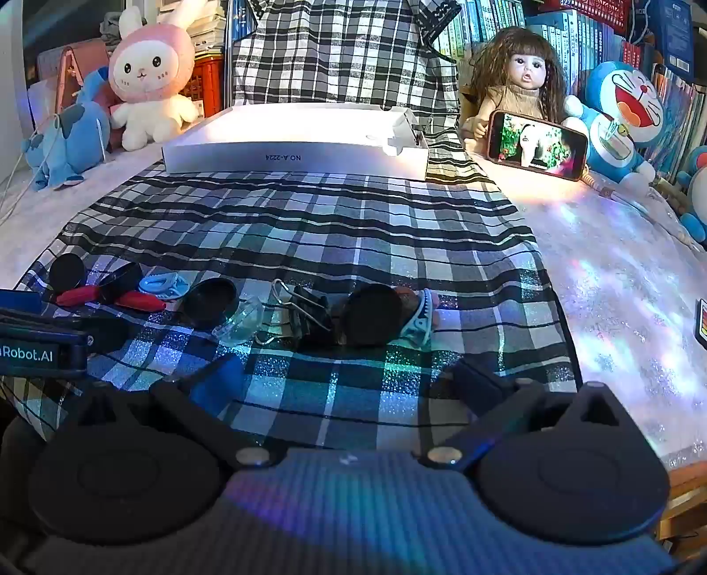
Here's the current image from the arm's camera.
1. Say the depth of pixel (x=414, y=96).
49.0 centimeters or so.
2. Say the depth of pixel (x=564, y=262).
23.2 centimeters or so.
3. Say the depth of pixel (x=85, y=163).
38.3 centimeters or so.
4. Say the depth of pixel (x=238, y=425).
12.7 centimeters or so.
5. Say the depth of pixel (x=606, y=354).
15.7 centimeters or so.
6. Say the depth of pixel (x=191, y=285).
19.1 centimeters or so.
